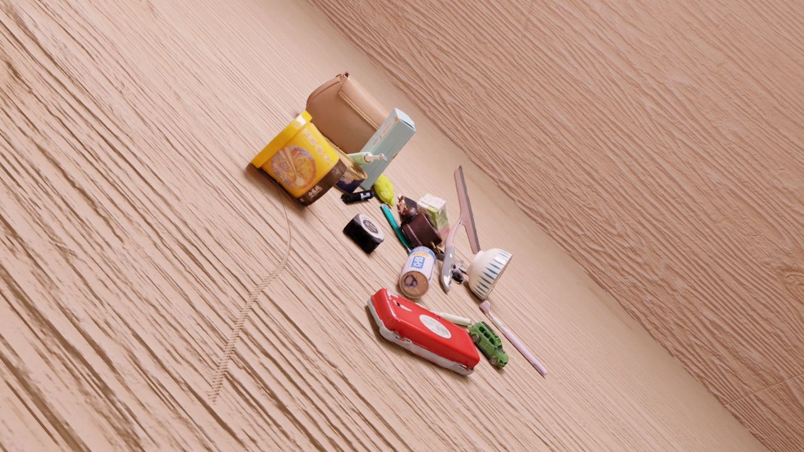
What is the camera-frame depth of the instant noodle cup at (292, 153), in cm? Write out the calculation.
Opposite edges: (254, 167), (310, 114)
True span across the line of sight ~ 12.2 cm
Apparent span = sqrt((310 - 254)**2 + (167 - 114)**2) = 77 px
Focal length ~ 580 px
Depth = focal length * true span / apparent span = 580 * 12.2 / 77 = 91.9 cm
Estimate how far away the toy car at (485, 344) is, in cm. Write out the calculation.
Opposite edges: (471, 324), (505, 365)
True span across the line of sight ~ 9.4 cm
Apparent span = sqrt((505 - 471)**2 + (365 - 324)**2) = 53 px
Depth = focal length * true span / apparent span = 580 * 9.4 / 53 = 102.9 cm
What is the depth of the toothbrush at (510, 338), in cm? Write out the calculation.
Opposite edges: (482, 302), (544, 376)
True span across the line of sight ~ 19.8 cm
Apparent span = sqrt((544 - 482)**2 + (376 - 302)**2) = 97 px
Depth = focal length * true span / apparent span = 580 * 19.8 / 97 = 118.4 cm
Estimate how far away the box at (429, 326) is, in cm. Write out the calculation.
Opposite edges: (367, 303), (479, 361)
True span across the line of sight ~ 18.5 cm
Apparent span = sqrt((479 - 367)**2 + (361 - 303)**2) = 126 px
Depth = focal length * true span / apparent span = 580 * 18.5 / 126 = 85.2 cm
